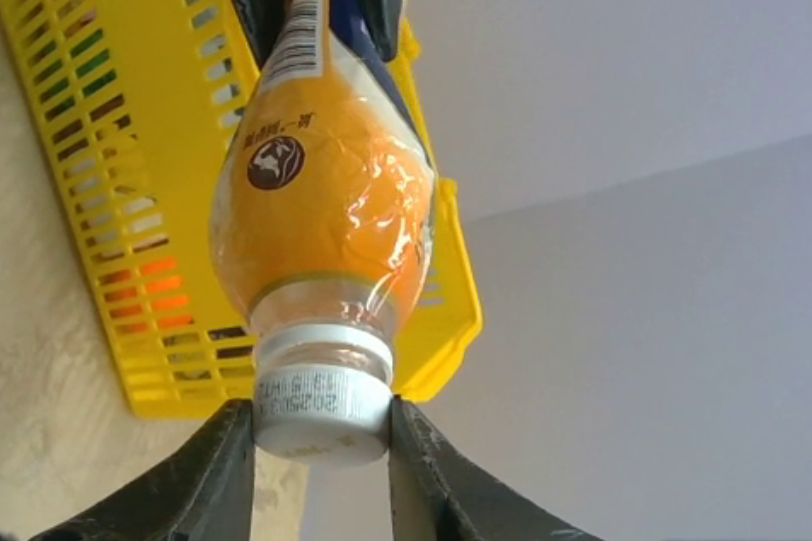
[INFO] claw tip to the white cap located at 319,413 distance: 1.6 centimetres.
